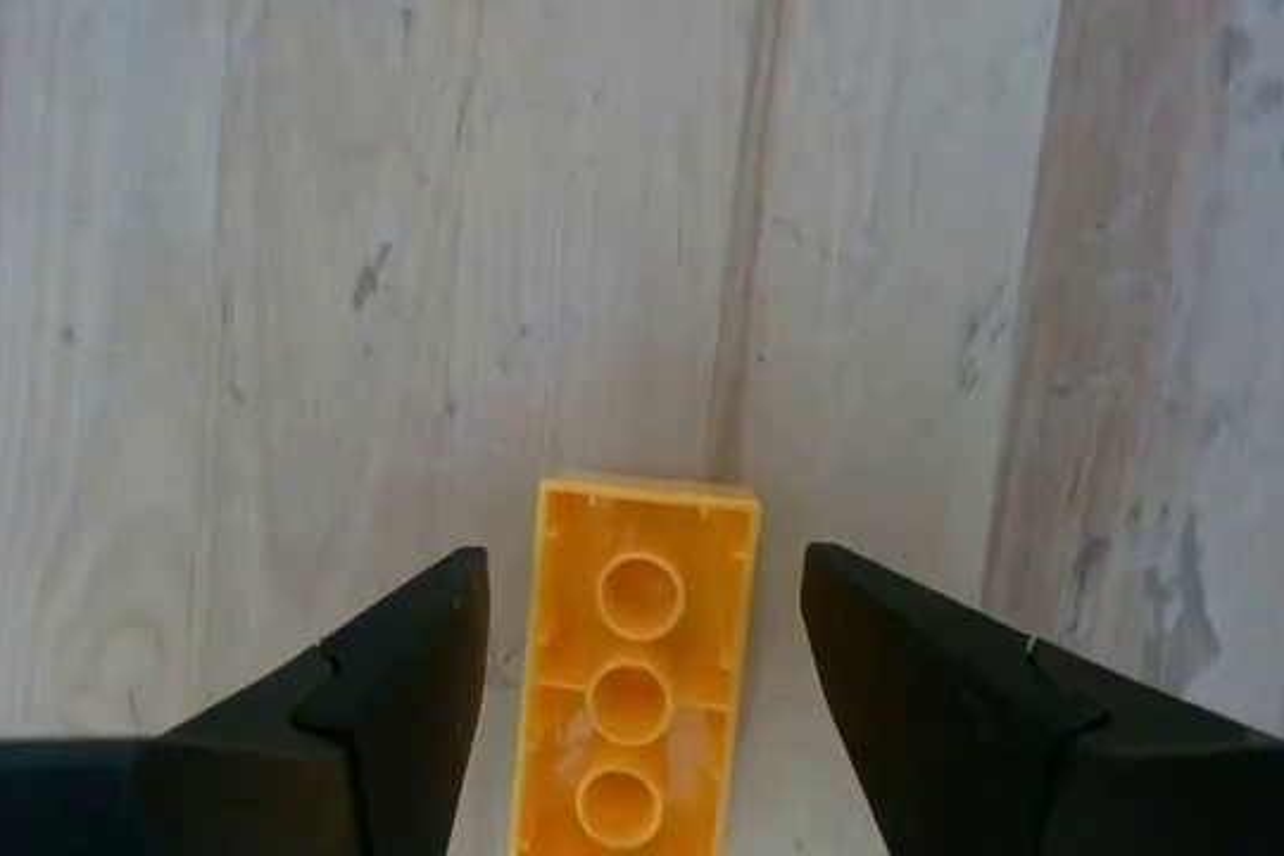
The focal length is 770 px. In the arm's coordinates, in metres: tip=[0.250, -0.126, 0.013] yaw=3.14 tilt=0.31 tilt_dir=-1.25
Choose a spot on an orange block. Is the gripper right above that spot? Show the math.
Orange block: at (633, 674)
Where the gripper would land: (641, 560)
Offset right in the picture: about -0.001 m
Offset up in the picture: about -0.018 m
Picture right, in the arm's axes = (cos(yaw), sin(yaw)) = (cos(3.14), sin(3.14)) = (-1.000, 0.002)
Picture up, in the arm's axes = (-sin(yaw), cos(yaw)) = (-0.002, -1.000)
Move = offset right * picture right + offset up * picture up = -0.001 * (-1.000, 0.002) + (-0.018) * (-0.002, -1.000) = (0.001, 0.018) m
Goal = tip + move = (0.250, -0.126) + (0.001, 0.018) = (0.251, -0.108) m
Distance to move = sqrt(0.001^2 + 0.018^2) = 0.018 m
Lined up (within 0.02 m)? 0.018 < 0.02, so yes
